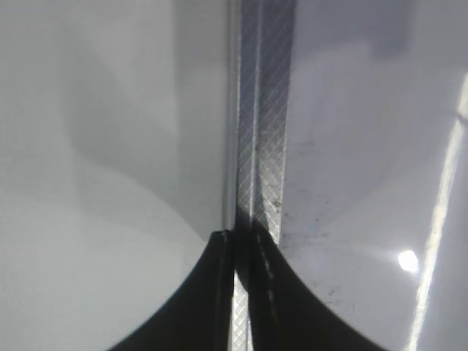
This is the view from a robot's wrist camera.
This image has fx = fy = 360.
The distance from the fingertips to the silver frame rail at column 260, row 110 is 5 centimeters.
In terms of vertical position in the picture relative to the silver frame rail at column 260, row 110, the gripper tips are further down.
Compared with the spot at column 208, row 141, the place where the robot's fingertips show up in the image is lower.
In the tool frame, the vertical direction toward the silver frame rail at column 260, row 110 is up.
